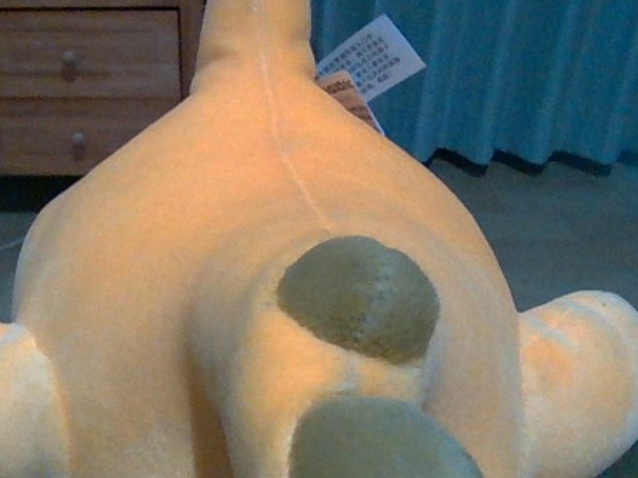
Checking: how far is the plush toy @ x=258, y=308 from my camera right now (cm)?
7.7 centimetres.

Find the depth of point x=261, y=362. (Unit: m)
0.073 metres.

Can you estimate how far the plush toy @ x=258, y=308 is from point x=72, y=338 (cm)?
6.5 centimetres.

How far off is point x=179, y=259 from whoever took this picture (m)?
0.122 metres.

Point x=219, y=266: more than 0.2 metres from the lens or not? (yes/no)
No.

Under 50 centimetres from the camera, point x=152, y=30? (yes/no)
No.

